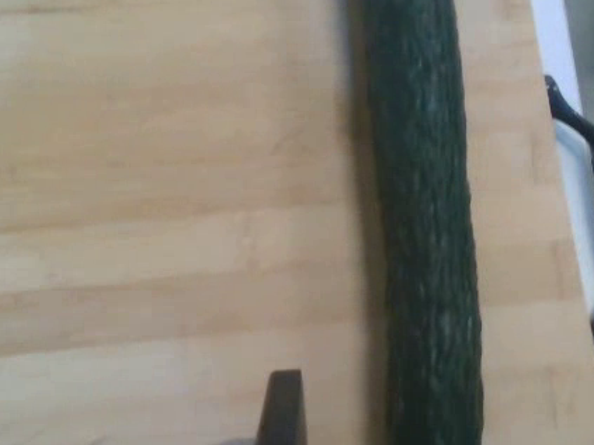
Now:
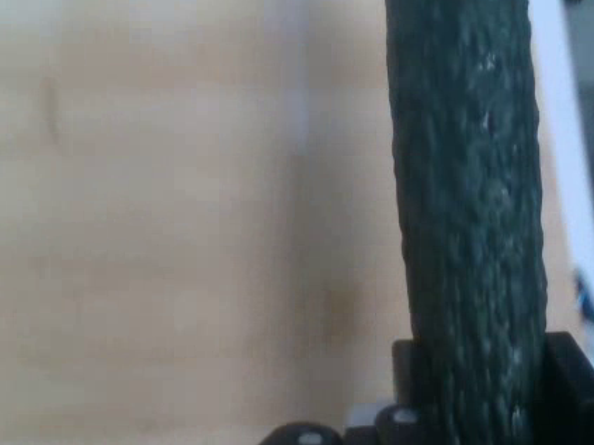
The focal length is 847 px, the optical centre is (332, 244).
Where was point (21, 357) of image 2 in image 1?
[109, 167]
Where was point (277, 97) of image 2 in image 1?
out of view
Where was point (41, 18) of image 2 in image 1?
out of view
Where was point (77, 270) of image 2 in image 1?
[144, 100]
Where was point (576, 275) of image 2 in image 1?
[547, 80]
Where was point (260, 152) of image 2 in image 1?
out of view
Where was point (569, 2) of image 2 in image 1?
out of view
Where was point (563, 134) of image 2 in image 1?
out of view
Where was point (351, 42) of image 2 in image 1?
out of view
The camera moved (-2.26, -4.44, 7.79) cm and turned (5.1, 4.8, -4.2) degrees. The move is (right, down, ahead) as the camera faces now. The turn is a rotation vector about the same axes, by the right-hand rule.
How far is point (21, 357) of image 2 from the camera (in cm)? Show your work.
Match in image 1: (109, 167)
Lens distortion: small
Corrected for the turn = (109, 167) rotated by (-5.1, -4.8, 4.2) degrees = (36, 222)
Disparity in y = 222 − 357 = -135 px
Pixels from centre = 222 − 244 = -22 px
Depth = (focal length × move down − pixels from centre × move ahead) / disparity = (847 × (-4.44) − (-22) × 7.79) / (-135) = (-3760.68 − (-171.38)) / (-135) = -3589.3 / (-135) = 26.6 cm
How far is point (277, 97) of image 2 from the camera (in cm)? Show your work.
Match in image 1: out of view, so can't triangulate
Depth by eye ≈ 31.4 cm
